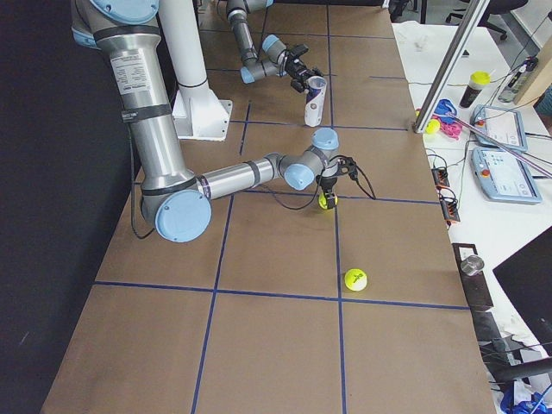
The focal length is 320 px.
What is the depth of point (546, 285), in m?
0.82
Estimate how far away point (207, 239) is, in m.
1.13
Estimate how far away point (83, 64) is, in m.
1.00
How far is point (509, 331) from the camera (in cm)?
103.9
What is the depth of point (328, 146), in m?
0.91
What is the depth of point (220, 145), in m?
1.39
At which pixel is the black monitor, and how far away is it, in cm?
(527, 274), 87.8 cm
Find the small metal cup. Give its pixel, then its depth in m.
(471, 266), 1.079 m
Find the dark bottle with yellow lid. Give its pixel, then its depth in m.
(478, 79), 1.563 m
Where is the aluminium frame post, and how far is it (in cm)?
(473, 14), 101.9 cm
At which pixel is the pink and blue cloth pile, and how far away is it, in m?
(446, 111), 1.642 m
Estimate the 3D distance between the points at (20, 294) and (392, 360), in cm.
103.1
